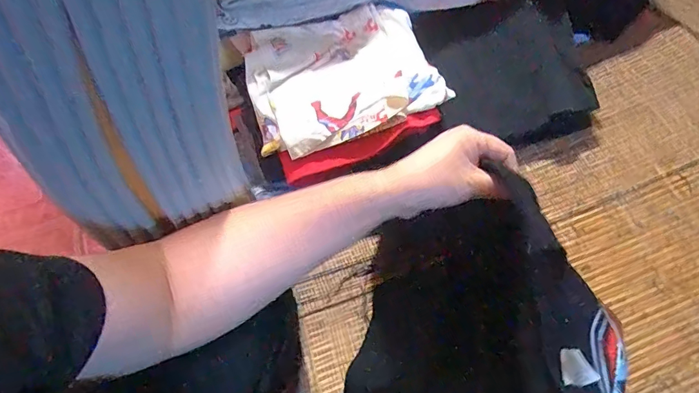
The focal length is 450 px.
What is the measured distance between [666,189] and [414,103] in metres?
0.373

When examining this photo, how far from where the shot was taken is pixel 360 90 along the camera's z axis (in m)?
0.510

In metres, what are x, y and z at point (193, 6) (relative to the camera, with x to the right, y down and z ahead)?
(-0.090, -0.110, 0.262)

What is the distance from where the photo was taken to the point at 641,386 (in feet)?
1.556

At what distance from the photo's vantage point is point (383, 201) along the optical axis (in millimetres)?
358

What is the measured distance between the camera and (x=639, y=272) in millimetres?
535

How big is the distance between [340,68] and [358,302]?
10.93 inches

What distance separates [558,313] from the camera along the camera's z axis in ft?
1.390

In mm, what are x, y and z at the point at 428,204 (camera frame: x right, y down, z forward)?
(66, 7, 369)

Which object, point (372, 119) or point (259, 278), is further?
point (372, 119)

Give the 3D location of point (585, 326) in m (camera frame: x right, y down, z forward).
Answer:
(0.218, 0.120, 0.402)

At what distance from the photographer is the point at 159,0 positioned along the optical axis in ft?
0.813

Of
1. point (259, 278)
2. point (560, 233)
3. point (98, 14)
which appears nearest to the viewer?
point (98, 14)

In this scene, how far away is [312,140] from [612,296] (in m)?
0.404

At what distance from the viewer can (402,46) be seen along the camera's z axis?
1.723 feet

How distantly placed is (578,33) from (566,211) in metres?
0.281

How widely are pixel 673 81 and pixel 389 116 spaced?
490mm

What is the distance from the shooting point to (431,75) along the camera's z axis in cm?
51.8

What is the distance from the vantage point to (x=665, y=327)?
502mm

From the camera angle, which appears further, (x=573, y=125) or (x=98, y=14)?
(x=573, y=125)

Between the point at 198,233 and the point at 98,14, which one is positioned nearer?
the point at 98,14

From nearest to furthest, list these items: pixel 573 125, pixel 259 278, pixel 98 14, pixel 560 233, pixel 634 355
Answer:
pixel 98 14, pixel 259 278, pixel 634 355, pixel 560 233, pixel 573 125

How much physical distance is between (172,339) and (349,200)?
17.3cm
